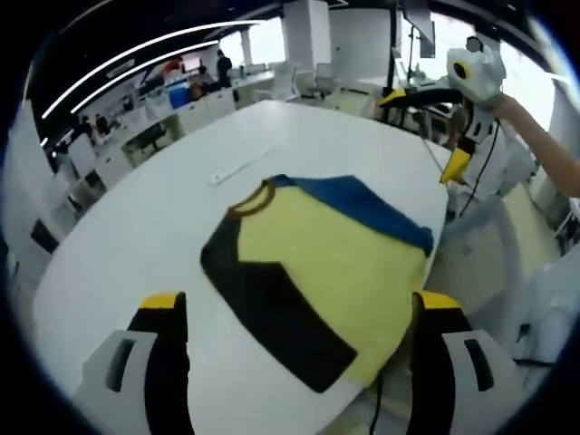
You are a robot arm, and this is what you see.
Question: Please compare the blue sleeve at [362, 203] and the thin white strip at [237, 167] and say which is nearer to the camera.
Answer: blue sleeve

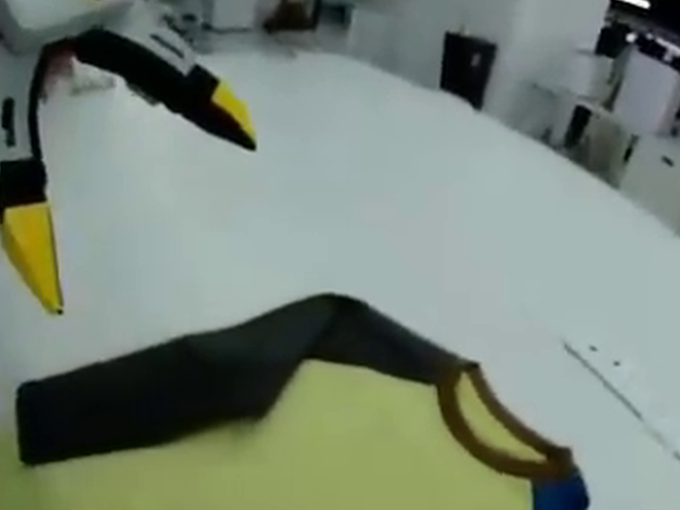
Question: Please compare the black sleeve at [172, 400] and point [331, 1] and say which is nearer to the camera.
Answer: black sleeve at [172, 400]

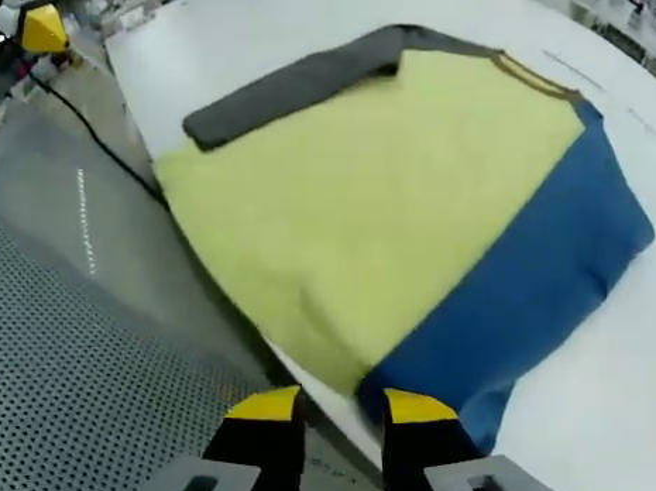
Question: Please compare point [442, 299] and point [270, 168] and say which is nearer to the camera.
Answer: point [442, 299]

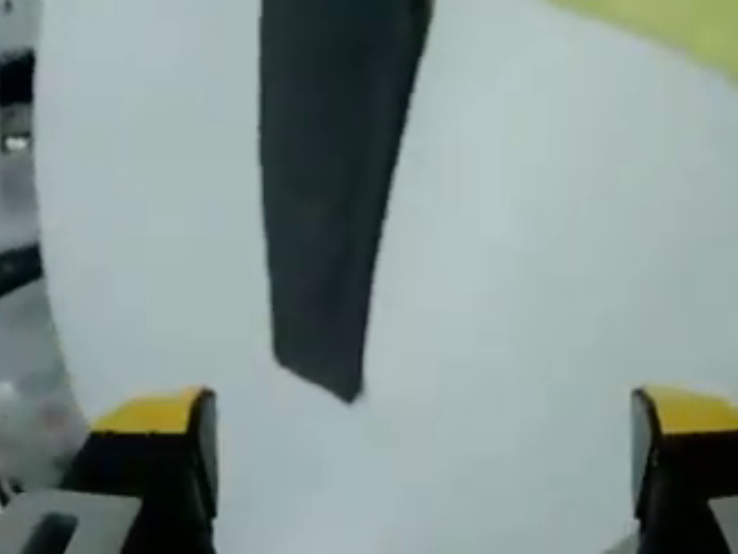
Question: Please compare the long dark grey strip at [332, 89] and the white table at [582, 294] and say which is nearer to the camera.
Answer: white table

